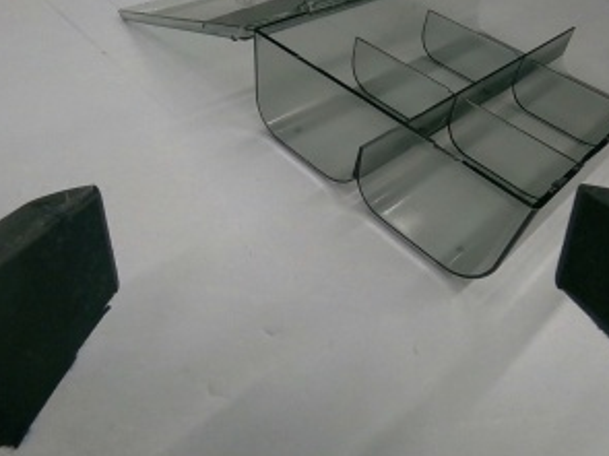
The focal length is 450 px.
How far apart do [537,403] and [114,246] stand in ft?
0.480

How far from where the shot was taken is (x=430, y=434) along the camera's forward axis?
12.4 centimetres

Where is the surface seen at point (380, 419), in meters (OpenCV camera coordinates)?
(0.022, 0.054, 0.126)

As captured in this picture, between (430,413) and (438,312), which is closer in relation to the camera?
(430,413)

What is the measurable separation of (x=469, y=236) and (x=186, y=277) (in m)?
0.095

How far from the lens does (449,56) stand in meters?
0.266

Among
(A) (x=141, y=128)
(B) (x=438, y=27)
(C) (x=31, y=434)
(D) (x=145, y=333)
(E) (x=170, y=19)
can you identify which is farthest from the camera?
(B) (x=438, y=27)

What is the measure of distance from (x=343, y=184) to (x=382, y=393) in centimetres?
8.8

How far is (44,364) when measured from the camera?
66 mm

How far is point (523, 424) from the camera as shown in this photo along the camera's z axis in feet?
0.421

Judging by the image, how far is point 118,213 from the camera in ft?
0.549

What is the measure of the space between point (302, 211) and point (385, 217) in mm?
33

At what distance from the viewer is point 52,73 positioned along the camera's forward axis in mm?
221

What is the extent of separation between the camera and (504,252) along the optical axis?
0.138 m

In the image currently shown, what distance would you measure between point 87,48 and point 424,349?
22.5cm

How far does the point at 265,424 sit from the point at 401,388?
0.041 m

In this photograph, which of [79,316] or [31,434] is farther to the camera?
[31,434]

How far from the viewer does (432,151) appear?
0.459 ft

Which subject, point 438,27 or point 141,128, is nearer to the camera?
point 141,128

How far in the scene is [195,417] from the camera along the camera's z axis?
0.401 ft

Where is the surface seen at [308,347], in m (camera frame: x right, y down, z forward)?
(0.001, 0.037, 0.139)

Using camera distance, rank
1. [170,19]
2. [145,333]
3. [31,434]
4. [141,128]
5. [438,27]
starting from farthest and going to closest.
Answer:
[438,27] > [170,19] > [141,128] > [145,333] > [31,434]

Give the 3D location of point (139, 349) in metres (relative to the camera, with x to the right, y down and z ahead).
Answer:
(-0.049, 0.036, 0.134)
